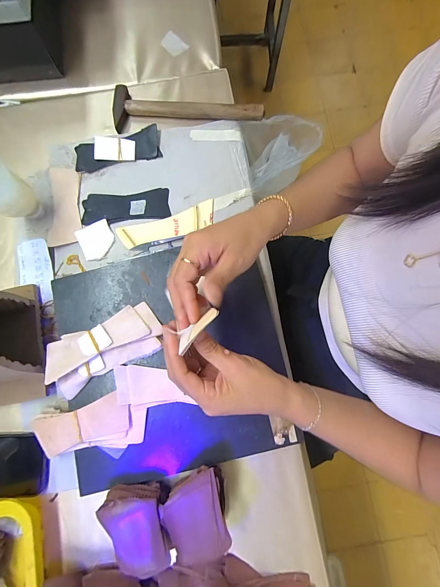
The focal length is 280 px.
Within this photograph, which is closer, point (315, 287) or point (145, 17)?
point (315, 287)

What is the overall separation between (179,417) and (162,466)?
0.07 meters

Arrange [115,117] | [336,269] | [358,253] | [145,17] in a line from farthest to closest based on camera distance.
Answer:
[145,17]
[115,117]
[336,269]
[358,253]

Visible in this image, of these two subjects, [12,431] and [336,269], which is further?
[12,431]

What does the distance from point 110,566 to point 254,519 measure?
0.20 m

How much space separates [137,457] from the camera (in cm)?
36.8

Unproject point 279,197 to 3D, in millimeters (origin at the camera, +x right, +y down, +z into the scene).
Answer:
(63, -101, 293)

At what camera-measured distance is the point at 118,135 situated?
0.47m

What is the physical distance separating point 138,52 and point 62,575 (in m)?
0.81

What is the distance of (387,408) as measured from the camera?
0.876ft

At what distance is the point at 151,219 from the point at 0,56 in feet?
1.19

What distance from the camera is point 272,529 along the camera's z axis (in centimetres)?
38.5

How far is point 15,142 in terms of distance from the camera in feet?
1.55

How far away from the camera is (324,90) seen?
52.20 inches

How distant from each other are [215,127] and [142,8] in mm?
306

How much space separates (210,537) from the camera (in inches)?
12.75

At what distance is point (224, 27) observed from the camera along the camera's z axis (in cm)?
141.7

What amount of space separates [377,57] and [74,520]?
6.632 ft

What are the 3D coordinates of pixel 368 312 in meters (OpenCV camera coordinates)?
(0.138, 0.017, 0.258)

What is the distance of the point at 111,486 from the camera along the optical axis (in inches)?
14.28

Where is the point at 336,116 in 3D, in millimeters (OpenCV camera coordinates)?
(551, -835, 1309)

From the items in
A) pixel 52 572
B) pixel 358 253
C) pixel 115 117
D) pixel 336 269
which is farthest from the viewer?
pixel 115 117

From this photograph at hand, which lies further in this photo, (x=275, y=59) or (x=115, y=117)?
(x=275, y=59)
